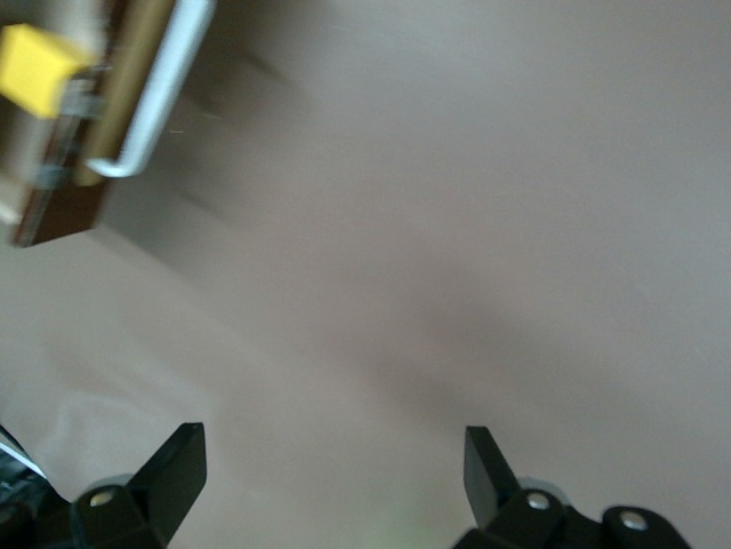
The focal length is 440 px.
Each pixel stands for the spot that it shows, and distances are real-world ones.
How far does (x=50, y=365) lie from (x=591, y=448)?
763mm

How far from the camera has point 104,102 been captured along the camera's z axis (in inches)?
13.09

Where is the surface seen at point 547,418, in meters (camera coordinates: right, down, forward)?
(0.219, 0.173, 0.537)

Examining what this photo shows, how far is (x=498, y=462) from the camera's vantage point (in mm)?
121

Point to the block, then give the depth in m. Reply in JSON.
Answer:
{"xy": [41, 66], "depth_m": 0.325}

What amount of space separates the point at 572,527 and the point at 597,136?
436 millimetres

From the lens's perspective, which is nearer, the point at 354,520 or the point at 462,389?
the point at 462,389

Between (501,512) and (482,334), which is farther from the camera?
(482,334)

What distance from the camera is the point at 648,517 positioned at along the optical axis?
102 millimetres

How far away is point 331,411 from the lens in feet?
1.924

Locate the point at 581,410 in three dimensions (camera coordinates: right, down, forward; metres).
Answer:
(0.256, 0.160, 0.525)

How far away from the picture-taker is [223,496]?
66.6cm

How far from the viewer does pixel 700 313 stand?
0.471m

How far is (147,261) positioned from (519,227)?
461 millimetres

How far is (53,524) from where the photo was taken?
103 millimetres

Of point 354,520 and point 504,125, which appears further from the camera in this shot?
point 354,520

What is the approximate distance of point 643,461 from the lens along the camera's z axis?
0.527m

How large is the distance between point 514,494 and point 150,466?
0.334ft
